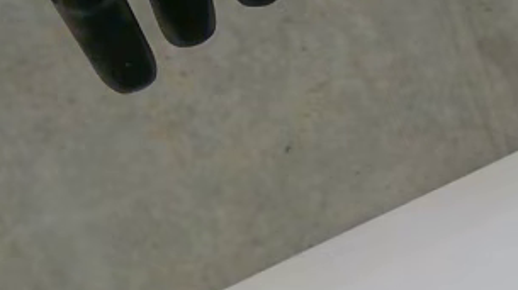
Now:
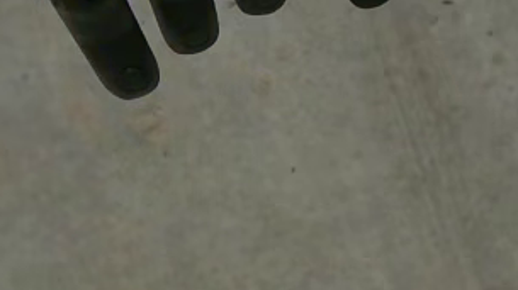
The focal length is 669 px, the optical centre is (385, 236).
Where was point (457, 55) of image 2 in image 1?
out of view
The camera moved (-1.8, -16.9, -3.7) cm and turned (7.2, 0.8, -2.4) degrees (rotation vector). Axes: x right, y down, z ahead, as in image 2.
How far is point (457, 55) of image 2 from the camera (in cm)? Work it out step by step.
Match in image 1: out of view, so can't triangulate
Depth ~ 70.3 cm
